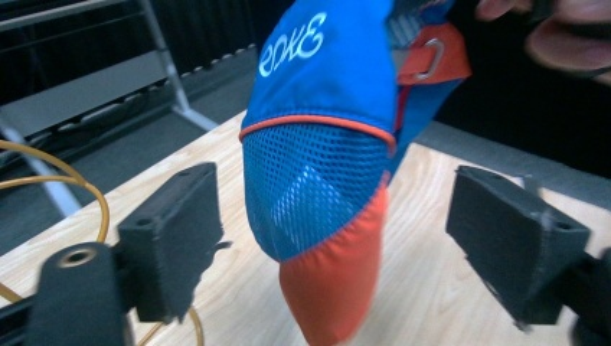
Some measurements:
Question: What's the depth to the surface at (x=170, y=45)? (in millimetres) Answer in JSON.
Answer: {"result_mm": 2079}

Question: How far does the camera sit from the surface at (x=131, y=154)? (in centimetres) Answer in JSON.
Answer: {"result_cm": 161.2}

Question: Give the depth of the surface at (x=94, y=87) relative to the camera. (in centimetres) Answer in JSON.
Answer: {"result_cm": 147.9}

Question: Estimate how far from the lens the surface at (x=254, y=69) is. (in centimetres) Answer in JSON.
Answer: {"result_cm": 226.9}

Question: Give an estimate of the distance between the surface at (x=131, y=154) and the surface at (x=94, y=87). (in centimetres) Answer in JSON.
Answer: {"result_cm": 35.9}

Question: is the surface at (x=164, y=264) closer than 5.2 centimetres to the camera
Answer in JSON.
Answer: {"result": false}

